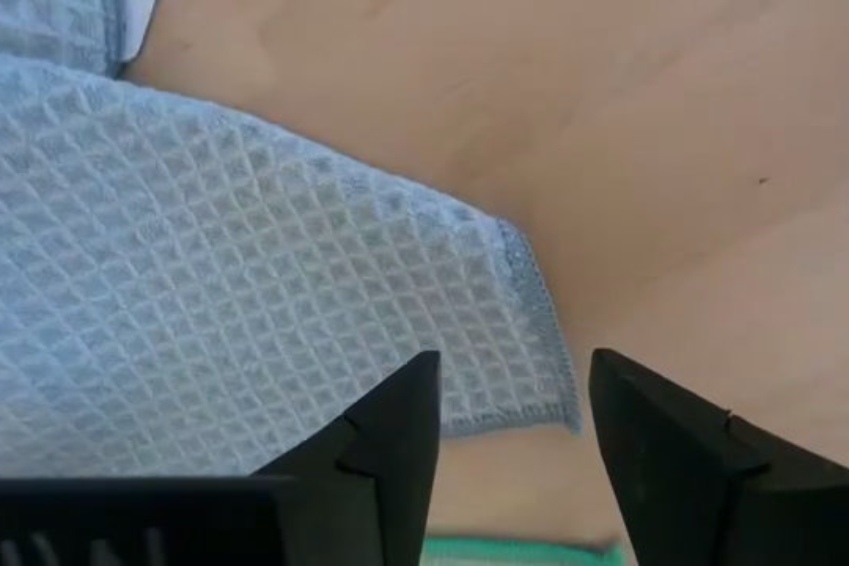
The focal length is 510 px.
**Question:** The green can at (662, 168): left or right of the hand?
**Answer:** I can't find the green can in this picture.

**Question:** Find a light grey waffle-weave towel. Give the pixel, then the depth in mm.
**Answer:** (224, 269), 134 millimeters

